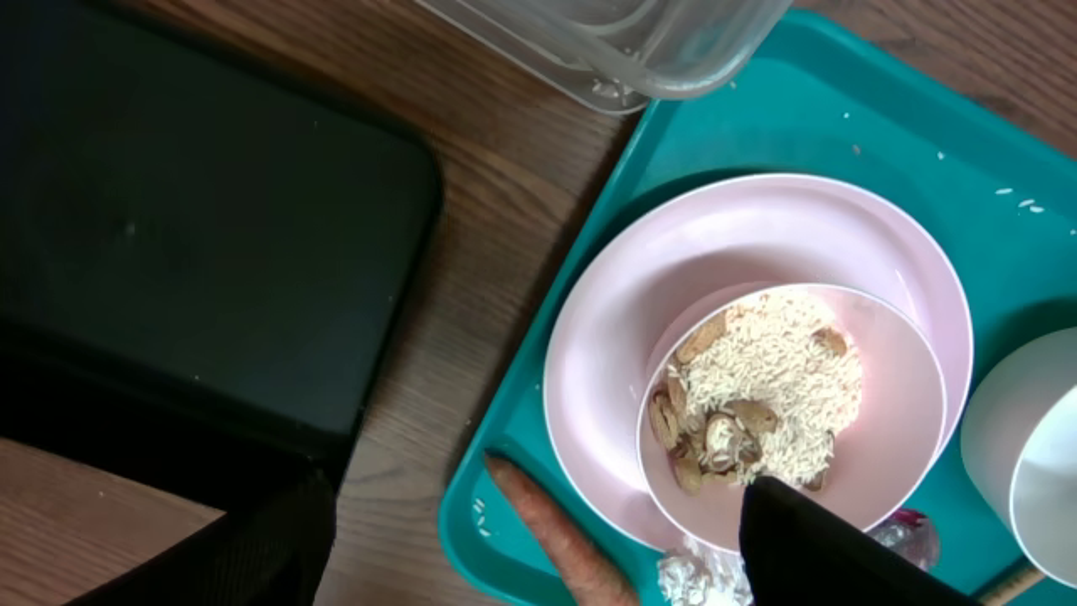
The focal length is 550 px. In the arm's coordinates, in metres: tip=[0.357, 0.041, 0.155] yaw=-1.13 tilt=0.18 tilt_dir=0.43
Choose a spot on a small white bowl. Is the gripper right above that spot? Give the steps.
Small white bowl: pixel (1018, 430)
Where the gripper would land: (538, 282)
Error right in the picture ≈ 0.197 m
Error up in the picture ≈ -0.050 m
Picture right, in the arm's axes = (cos(yaw), sin(yaw)) = (cos(-1.13), sin(-1.13)) = (0.427, -0.904)
Picture up, in the arm's axes = (-sin(yaw), cos(yaw)) = (0.904, 0.427)
Move = error right × picture right + error up × picture up = 0.197 × (0.427, -0.904) + (-0.050) × (0.904, 0.427) = (0.039, -0.199) m
New position = tip + move = (0.357, 0.041) + (0.039, -0.199) = (0.396, -0.158) m
Distance to move = √(0.039² + (-0.199)²) = 0.203 m
Lined up (within 0.02 m)? 0.203 ≥ 0.02, so no
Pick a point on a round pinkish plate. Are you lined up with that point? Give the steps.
Round pinkish plate: pixel (764, 228)
Where the gripper would land: (538, 282)
Error right in the picture ≈ 0.096 m
Error up in the picture ≈ 0.028 m
Picture right, in the arm's axes = (cos(yaw), sin(yaw)) = (cos(-1.13), sin(-1.13)) = (0.427, -0.904)
Picture up, in the arm's axes = (-sin(yaw), cos(yaw)) = (0.904, 0.427)
Move = error right × picture right + error up × picture up = 0.096 × (0.427, -0.904) + 0.028 × (0.904, 0.427) = (0.066, -0.075) m
New position = tip + move = (0.357, 0.041) + (0.066, -0.075) = (0.423, -0.034) m
Distance to move = √(0.066² + (-0.075)²) = 0.100 m
Lined up (within 0.02 m)? 0.100 ≥ 0.02, so no
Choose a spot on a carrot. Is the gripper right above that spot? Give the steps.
Carrot: pixel (589, 563)
Where the gripper would land: (538, 282)
Error right in the picture ≈ 0.026 m
Error up in the picture ≈ -0.137 m
Picture right, in the arm's axes = (cos(yaw), sin(yaw)) = (cos(-1.13), sin(-1.13)) = (0.427, -0.904)
Picture up, in the arm's axes = (-sin(yaw), cos(yaw)) = (0.904, 0.427)
Move = error right × picture right + error up × picture up = 0.026 × (0.427, -0.904) + (-0.137) × (0.904, 0.427) = (-0.113, -0.082) m
New position = tip + move = (0.357, 0.041) + (-0.113, -0.082) = (0.244, -0.041) m
Distance to move = √((-0.113)² + (-0.082)²) = 0.140 m
Lined up (within 0.02 m)? 0.140 ≥ 0.02, so no
